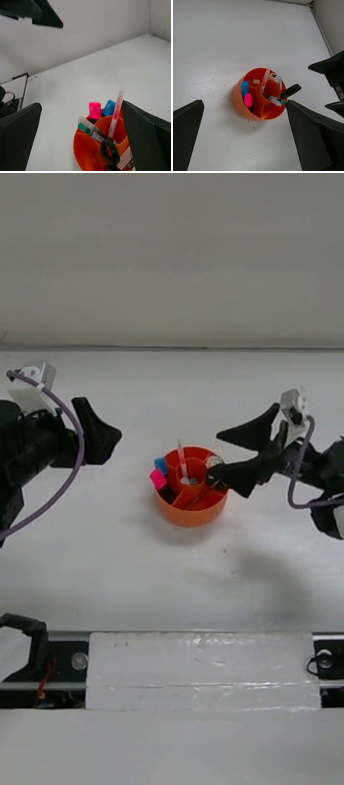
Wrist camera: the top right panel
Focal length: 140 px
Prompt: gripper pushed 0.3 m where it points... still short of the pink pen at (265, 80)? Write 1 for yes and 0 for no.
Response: 0

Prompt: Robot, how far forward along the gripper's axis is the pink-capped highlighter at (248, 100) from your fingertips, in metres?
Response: 0.108 m

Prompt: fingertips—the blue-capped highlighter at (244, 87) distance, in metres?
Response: 0.197 m

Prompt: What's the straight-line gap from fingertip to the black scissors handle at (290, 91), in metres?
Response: 0.239 m

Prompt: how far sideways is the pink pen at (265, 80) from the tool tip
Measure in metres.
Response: 0.044 m right

